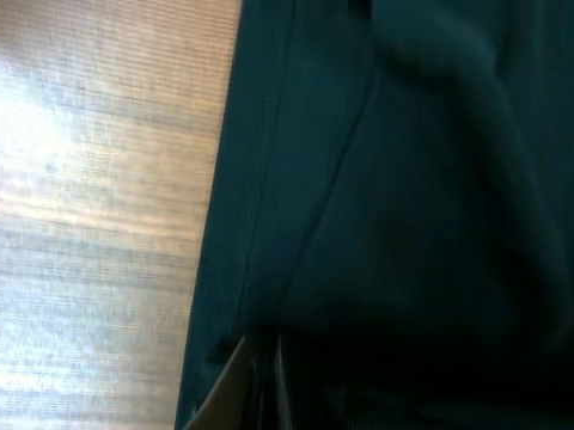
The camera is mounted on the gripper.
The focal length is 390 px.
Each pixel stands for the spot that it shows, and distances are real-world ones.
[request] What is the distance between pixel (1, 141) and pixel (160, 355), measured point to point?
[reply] 10.7 centimeters.
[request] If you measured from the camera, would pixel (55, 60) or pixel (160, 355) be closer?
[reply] Pixel (55, 60).
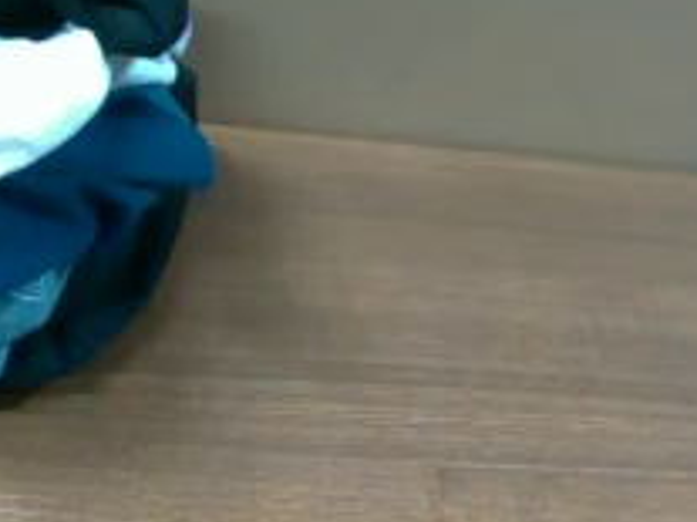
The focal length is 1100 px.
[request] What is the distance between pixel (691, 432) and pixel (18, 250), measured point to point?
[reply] 26.7 centimeters.
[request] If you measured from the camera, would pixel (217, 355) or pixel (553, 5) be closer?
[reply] Pixel (217, 355).
